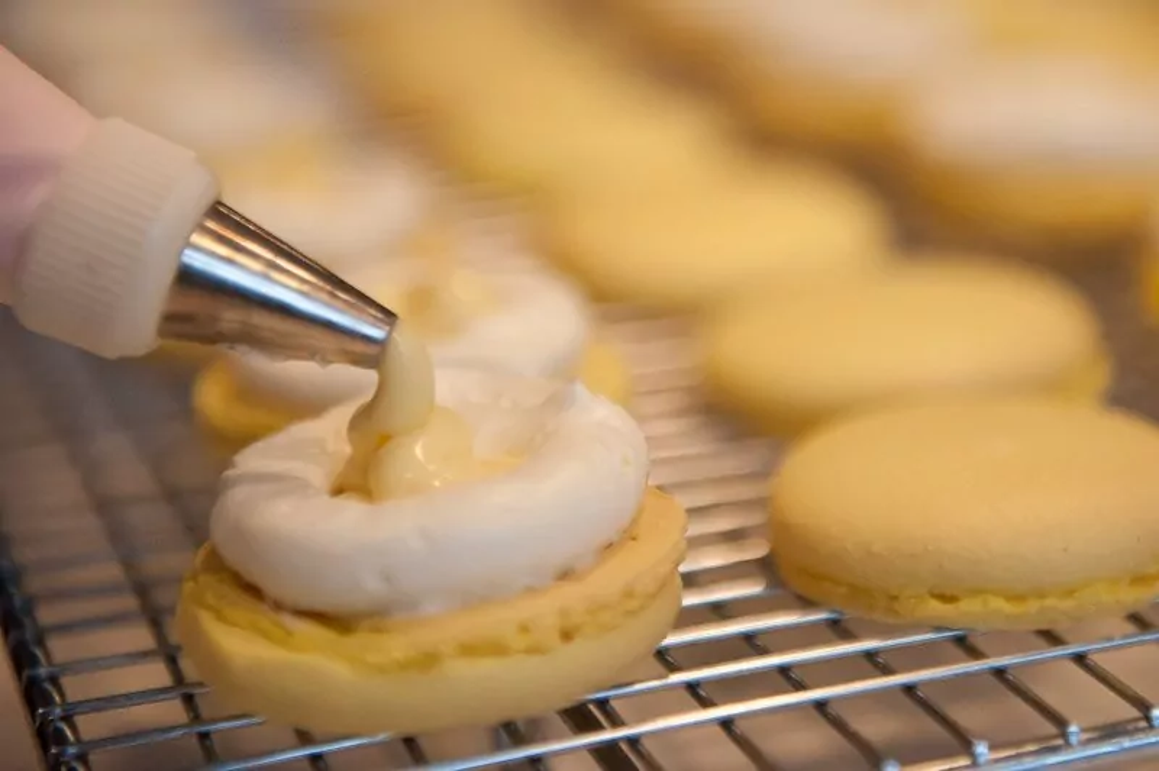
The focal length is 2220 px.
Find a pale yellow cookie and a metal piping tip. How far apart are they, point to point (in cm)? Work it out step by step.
Pale yellow cookie: at (438, 647), depth ≈ 20.3 cm
Metal piping tip: at (268, 297), depth ≈ 19.2 cm
Difference across the image ≈ 3.5 cm
Depth difference = 20.3 - 19.2 = 1.1 cm
Straight-line distance = sqrt(difference across the image^2 + depth difference^2) = sqrt(3.5^2 + 1.1^2) = 3.7 cm
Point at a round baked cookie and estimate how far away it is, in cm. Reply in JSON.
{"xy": [438, 565], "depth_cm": 20.3}
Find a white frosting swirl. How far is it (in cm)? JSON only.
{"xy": [441, 522], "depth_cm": 20.3}
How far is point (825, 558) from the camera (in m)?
0.232
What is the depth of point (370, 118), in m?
0.390
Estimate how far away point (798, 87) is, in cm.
37.7
